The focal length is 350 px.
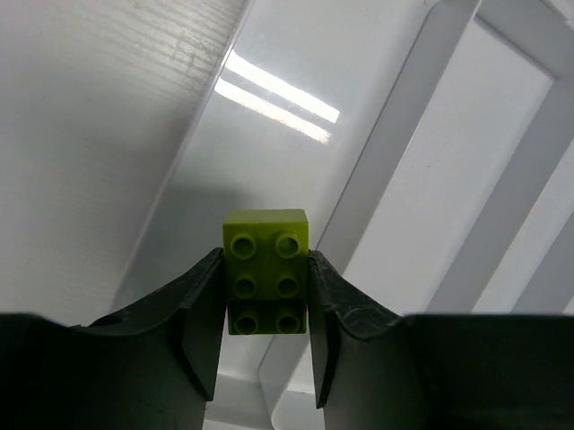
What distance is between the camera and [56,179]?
0.561ft

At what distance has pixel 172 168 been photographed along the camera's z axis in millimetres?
182

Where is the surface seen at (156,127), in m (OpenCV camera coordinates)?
(-0.061, -0.045, 0.174)

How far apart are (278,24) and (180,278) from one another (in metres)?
0.14

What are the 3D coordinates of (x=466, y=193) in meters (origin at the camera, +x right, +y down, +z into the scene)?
(0.123, -0.017, 0.231)

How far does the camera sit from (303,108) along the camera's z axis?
0.619 feet

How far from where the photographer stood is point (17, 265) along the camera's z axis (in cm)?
17.9

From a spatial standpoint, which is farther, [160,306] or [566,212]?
[566,212]

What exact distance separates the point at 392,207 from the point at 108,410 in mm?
196

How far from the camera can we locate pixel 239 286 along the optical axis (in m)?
0.14

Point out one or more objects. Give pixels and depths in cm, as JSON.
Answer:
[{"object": "yellow-green brick", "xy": [266, 271], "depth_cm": 13.4}]

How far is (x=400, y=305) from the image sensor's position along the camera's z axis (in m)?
0.24

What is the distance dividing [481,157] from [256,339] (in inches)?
7.33

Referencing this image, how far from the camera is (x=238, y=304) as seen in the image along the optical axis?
0.14 metres

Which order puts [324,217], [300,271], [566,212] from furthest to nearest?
[566,212]
[324,217]
[300,271]

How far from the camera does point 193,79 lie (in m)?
0.17

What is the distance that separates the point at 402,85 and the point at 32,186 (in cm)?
19.9

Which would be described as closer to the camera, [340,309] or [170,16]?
[340,309]
